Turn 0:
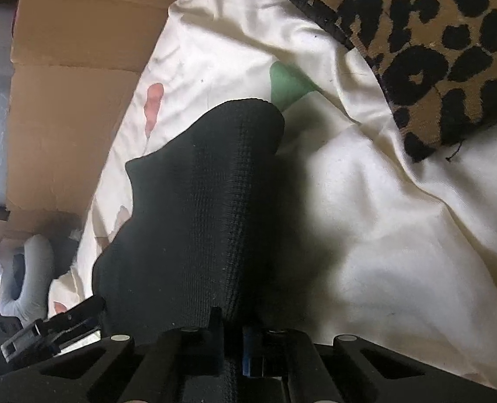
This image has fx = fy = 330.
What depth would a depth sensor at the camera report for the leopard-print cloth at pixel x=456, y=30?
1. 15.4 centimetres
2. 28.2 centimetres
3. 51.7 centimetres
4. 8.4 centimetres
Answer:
4
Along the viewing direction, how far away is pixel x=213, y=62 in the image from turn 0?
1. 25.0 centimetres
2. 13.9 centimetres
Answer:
1
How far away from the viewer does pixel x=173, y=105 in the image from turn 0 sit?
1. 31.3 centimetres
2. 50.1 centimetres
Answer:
1
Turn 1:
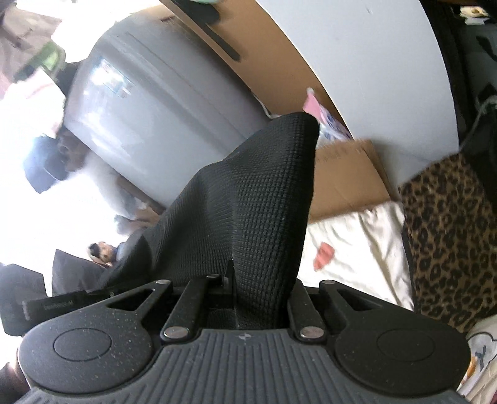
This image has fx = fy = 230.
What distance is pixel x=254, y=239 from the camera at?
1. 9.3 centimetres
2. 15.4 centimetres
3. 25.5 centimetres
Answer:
1
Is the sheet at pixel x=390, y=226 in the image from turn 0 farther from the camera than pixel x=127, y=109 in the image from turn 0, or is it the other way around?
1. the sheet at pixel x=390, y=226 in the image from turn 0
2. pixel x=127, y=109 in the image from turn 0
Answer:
2
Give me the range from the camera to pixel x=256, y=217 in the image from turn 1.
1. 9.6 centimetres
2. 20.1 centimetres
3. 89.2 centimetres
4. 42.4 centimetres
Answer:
1
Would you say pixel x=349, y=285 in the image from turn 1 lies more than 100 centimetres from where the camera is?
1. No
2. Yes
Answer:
1
